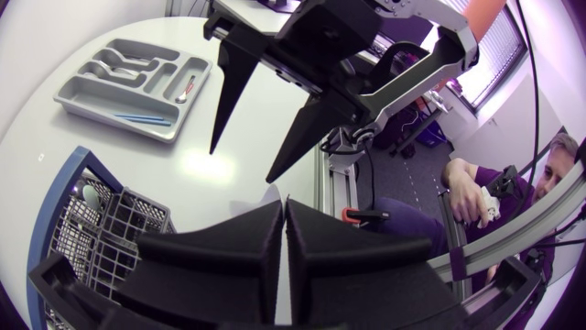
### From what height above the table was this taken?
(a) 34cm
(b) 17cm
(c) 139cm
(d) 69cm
a

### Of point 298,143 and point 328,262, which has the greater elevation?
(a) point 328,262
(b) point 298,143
a

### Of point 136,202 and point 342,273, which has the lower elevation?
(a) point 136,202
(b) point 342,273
a

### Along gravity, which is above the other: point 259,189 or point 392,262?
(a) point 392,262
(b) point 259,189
a

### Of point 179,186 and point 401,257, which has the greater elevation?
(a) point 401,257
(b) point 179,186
a

